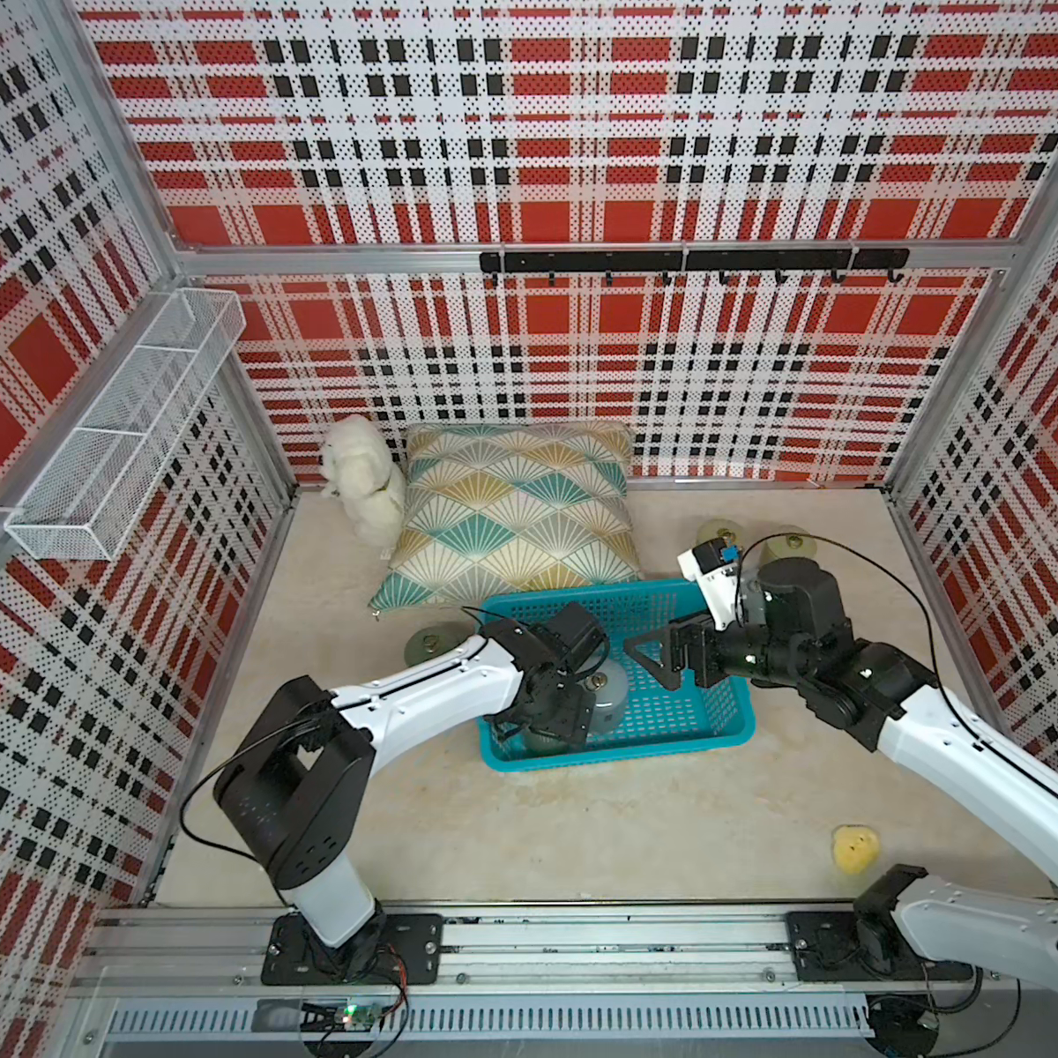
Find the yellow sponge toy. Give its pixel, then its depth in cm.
(853, 846), 80.1 cm
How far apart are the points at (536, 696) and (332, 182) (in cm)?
71.8
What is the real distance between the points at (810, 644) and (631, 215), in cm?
64.2
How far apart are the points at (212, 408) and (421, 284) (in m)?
0.403
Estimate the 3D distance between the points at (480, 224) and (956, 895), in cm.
95.5
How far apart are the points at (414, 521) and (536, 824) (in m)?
0.471
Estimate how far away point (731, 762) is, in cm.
90.3
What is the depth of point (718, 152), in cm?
82.8
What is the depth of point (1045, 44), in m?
0.746
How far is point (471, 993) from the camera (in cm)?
73.3
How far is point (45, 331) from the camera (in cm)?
71.7
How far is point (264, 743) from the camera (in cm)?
47.3
